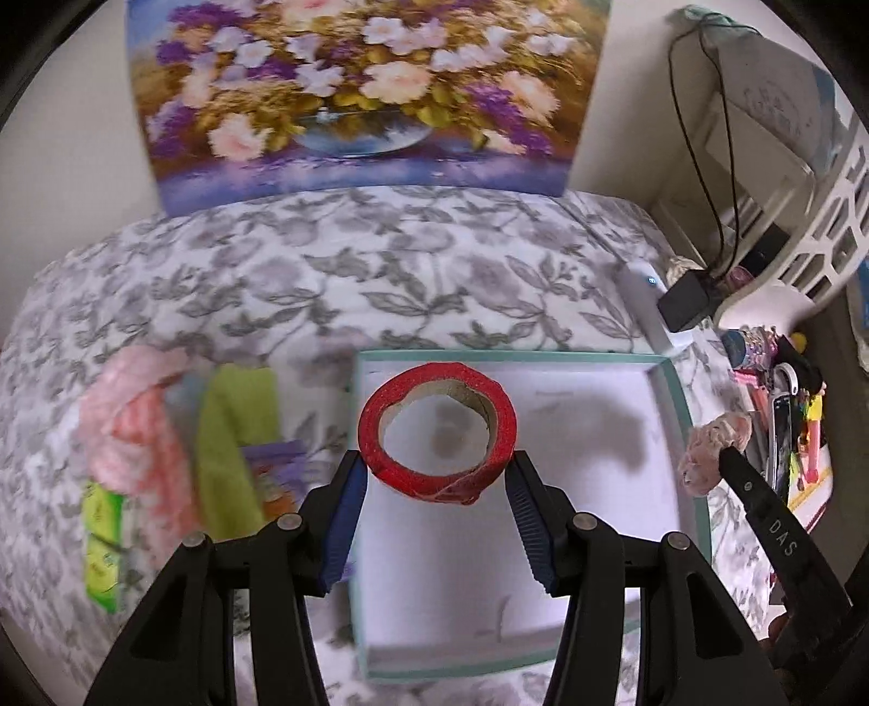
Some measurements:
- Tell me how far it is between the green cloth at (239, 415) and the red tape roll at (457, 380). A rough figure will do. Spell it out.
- one hundred seventy-six millimetres
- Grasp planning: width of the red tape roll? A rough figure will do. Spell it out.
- fifty-four millimetres
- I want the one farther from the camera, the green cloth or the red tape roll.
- the green cloth
